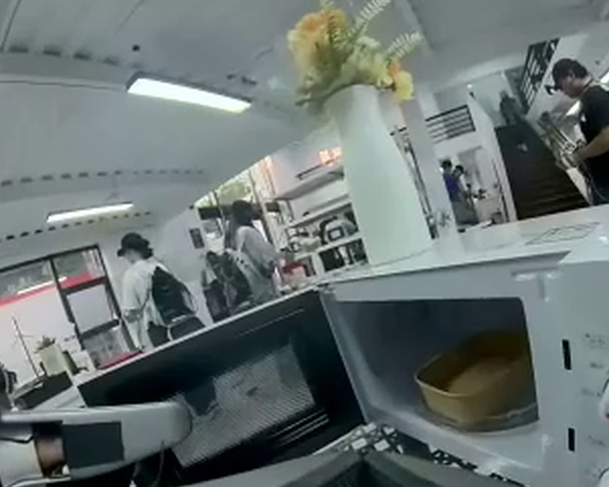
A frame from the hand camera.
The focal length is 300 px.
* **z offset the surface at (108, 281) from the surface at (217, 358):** 485 cm
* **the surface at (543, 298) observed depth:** 16 cm
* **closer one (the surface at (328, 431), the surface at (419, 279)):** The surface at (419, 279)
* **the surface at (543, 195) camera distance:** 398 cm
